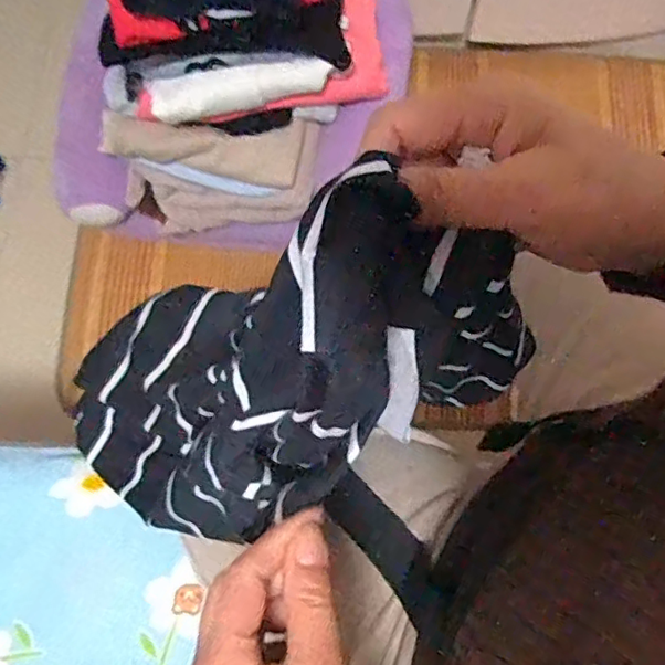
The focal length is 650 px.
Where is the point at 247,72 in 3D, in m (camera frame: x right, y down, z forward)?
(-0.113, -0.347, 0.863)

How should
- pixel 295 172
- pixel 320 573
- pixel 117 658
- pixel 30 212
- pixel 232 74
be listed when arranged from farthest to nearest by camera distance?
pixel 30 212 → pixel 295 172 → pixel 232 74 → pixel 117 658 → pixel 320 573

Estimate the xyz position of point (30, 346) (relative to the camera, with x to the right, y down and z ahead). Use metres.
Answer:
(-0.590, 0.027, 1.265)

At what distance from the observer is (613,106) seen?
135.0cm

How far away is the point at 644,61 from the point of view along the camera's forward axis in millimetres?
1330

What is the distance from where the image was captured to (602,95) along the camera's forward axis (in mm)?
1353

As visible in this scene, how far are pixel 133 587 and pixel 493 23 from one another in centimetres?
131.6

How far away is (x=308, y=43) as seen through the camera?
2.791 feet

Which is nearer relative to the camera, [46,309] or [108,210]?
[108,210]

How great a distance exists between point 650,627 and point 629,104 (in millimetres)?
1292

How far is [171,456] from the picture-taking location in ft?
1.571

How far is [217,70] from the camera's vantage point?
86.0cm

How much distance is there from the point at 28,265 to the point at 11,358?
7.20 inches

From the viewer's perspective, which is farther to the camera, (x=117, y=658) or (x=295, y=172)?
(x=295, y=172)

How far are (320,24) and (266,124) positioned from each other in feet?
0.560

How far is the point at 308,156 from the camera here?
3.240 feet

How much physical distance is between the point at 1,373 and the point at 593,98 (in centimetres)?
131.8

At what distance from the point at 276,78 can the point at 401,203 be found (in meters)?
0.712

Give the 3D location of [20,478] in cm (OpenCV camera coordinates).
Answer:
(-26.4, 12.4, 54.8)

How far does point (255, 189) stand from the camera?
982 mm

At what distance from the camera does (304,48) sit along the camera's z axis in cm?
85.4

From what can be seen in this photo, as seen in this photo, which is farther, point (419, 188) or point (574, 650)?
point (574, 650)

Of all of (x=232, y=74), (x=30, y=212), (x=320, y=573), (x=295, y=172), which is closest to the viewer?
(x=320, y=573)
